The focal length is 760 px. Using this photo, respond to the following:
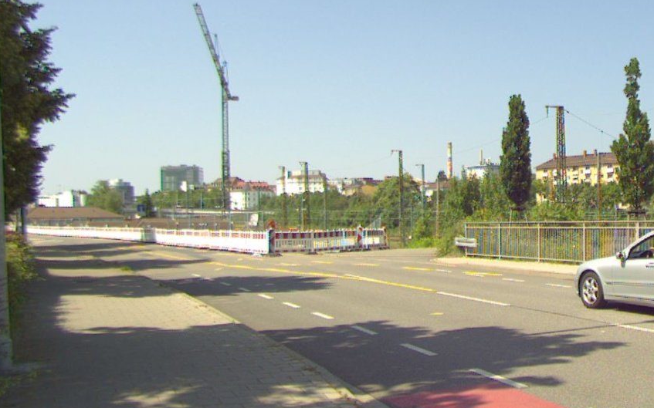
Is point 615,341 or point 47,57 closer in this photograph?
point 615,341

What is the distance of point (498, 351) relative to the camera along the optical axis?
791cm

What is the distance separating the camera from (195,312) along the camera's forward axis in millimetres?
11427

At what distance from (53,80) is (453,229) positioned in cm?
1548

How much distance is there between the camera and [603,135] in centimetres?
2291

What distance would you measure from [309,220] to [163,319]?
84.6ft

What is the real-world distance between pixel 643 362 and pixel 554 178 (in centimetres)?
5328

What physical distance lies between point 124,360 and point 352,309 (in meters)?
4.91

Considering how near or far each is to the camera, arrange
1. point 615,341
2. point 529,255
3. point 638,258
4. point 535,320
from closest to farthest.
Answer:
1. point 615,341
2. point 535,320
3. point 638,258
4. point 529,255

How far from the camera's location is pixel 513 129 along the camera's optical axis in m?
29.4

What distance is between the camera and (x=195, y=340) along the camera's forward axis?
28.8 feet

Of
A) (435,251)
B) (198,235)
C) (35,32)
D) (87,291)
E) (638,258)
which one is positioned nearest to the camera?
(638,258)

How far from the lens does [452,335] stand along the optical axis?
9139mm

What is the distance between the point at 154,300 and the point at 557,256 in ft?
39.7

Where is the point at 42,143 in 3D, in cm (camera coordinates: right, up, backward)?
(-743, 153, -2272)

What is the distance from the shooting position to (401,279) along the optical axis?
1681cm

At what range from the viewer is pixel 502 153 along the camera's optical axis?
95.8ft

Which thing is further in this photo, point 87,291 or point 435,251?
point 435,251

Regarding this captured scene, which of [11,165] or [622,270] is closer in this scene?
[622,270]

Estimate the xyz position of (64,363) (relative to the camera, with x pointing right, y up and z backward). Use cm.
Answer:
(-235, -142, -761)

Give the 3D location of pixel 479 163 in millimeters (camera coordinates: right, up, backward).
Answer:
(10213, 2666, -50363)

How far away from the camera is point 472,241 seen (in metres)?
28.7

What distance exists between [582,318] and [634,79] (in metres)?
14.7
